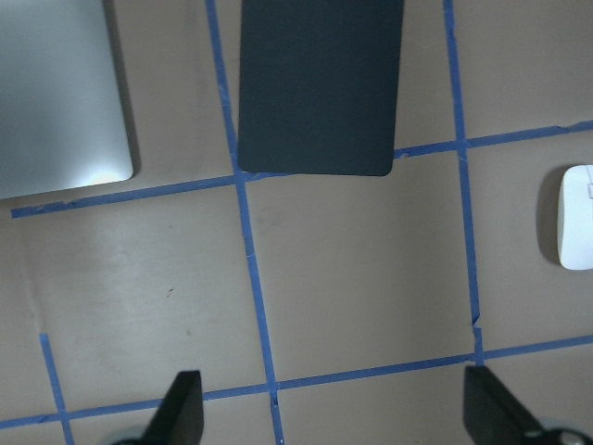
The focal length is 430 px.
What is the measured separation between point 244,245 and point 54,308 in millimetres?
225

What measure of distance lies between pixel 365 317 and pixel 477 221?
0.163m

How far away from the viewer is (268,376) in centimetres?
49.1

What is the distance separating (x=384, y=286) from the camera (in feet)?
1.564

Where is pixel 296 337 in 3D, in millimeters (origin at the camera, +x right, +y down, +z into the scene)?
(-6, 134, 484)

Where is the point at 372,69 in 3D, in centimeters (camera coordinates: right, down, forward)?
(7.2, -15.5, 44.3)

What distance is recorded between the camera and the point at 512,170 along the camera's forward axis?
46.0 cm

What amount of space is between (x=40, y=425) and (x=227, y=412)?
0.723 feet

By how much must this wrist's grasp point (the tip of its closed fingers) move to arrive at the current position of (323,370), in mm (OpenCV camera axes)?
(14, 113, 331)

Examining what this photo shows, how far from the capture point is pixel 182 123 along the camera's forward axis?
45.0 cm

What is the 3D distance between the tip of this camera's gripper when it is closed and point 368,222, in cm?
31.8

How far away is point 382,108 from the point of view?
44.9 centimetres

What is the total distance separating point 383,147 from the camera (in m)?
0.454

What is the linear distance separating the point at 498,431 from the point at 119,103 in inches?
17.41

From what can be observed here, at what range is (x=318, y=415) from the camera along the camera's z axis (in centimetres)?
49.8

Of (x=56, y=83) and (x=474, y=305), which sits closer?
(x=56, y=83)

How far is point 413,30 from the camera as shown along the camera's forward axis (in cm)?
43.9

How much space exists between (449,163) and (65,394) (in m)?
0.506

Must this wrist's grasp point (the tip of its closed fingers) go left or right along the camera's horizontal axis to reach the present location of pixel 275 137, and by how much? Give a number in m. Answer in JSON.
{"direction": "left", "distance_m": 0.039}

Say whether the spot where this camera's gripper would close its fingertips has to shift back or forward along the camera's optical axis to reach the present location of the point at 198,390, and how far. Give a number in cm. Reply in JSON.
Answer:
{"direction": "back", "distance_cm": 2.0}

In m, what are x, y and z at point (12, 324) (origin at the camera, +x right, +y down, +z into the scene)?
(-0.326, 0.119, 0.479)

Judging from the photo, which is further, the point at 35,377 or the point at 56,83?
the point at 35,377

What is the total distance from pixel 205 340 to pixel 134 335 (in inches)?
3.12

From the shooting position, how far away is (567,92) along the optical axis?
1.473 feet

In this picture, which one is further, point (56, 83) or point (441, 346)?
point (441, 346)
